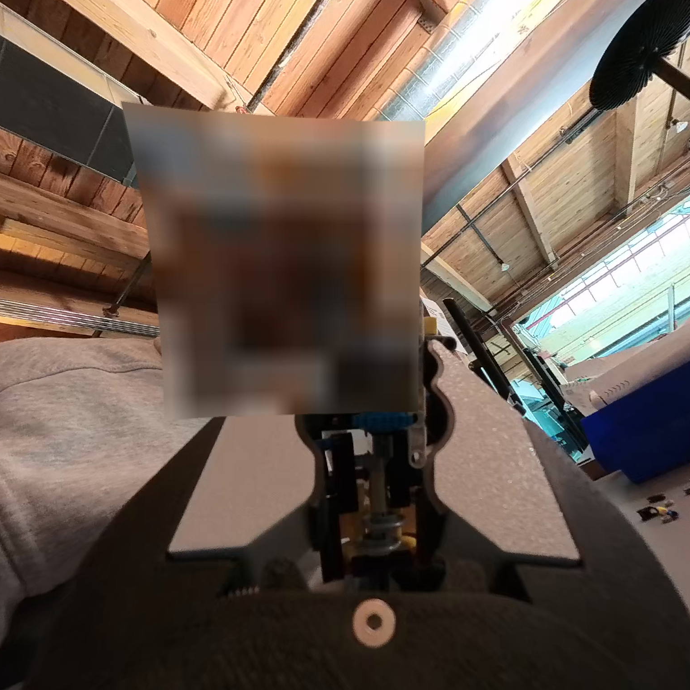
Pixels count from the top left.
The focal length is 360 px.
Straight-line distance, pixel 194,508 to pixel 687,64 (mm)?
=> I get 6054 mm.
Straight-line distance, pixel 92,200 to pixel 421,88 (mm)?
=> I get 2217 mm.
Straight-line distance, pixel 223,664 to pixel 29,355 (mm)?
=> I get 328 mm.
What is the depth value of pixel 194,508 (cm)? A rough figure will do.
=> About 7 cm.
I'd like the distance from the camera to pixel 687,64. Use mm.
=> It's 3801 mm away.
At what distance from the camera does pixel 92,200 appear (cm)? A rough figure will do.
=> 267 cm from the camera.
